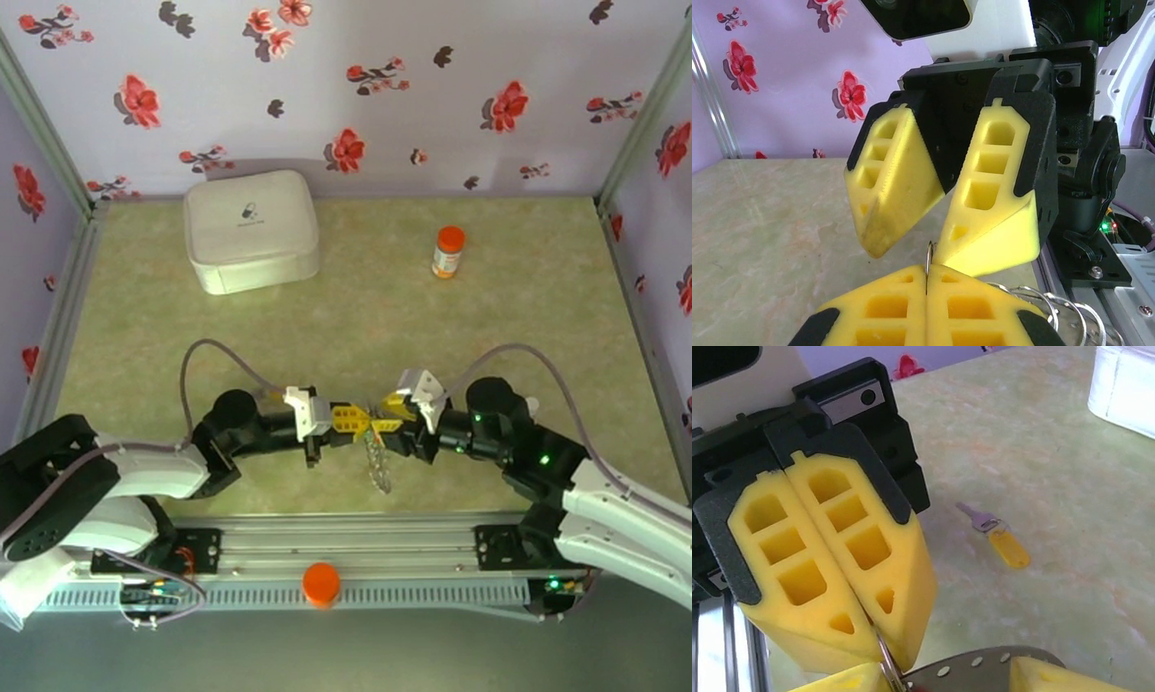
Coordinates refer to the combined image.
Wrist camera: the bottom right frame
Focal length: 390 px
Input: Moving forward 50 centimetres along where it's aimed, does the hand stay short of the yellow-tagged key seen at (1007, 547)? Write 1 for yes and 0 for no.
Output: 0
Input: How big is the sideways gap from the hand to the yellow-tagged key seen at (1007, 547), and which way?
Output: right: 57 millimetres
